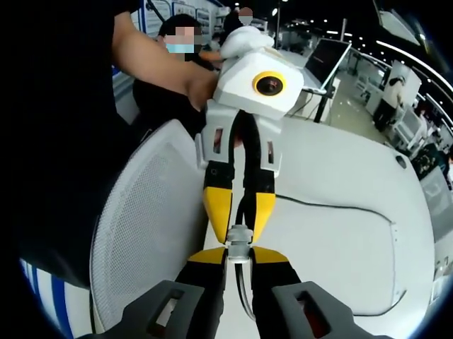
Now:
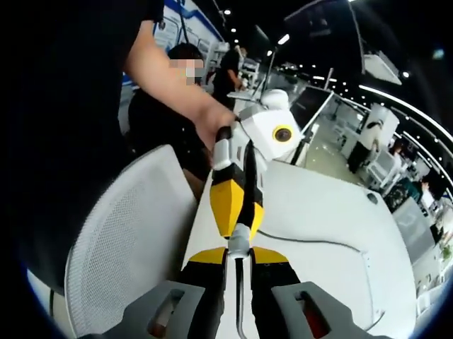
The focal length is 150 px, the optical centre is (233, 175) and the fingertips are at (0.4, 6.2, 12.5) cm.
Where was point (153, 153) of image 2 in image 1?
[159, 131]
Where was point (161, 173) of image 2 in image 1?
[171, 148]
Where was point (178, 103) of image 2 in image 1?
[167, 81]
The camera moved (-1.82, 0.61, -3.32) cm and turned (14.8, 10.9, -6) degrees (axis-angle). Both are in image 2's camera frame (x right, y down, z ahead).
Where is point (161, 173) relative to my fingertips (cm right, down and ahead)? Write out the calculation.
Match in image 1: (171, 148)
Lens distortion: too large to triangulate
Estimated depth ≈ 30.4 cm
Right of the camera ≈ -15.9 cm
Down from the camera ≈ -0.4 cm
Offset = (right, down, depth) − fingertips = (-15.9, -0.4, 30.4) − (0.4, 6.2, 12.5) = (-16.3, -6.6, 17.9) cm
Is that point where the fingertips would close? no
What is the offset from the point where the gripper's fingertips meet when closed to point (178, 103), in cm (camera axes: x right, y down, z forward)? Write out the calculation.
Match in image 1: (167, 81)
Lens distortion: too large to triangulate
Estimated depth ≈ 22.8 cm
Right of the camera ≈ -9.5 cm
Down from the camera ≈ -12.6 cm
Offset = (right, down, depth) − fingertips = (-9.5, -12.6, 22.8) − (0.4, 6.2, 12.5) = (-9.9, -18.8, 10.3) cm
Is that point where the fingertips would close? no
